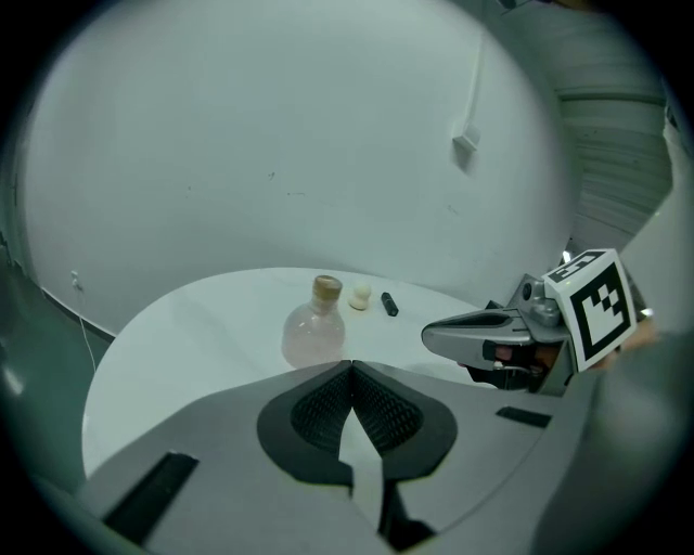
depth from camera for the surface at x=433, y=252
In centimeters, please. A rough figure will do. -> 58 cm
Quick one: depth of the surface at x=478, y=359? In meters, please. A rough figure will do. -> 0.11 m
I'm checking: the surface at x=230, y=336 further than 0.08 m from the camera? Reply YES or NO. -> YES
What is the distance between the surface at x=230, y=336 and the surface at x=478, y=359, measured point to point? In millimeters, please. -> 283 mm
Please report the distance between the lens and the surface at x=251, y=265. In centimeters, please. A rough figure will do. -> 46 cm
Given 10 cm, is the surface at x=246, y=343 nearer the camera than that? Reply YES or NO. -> NO
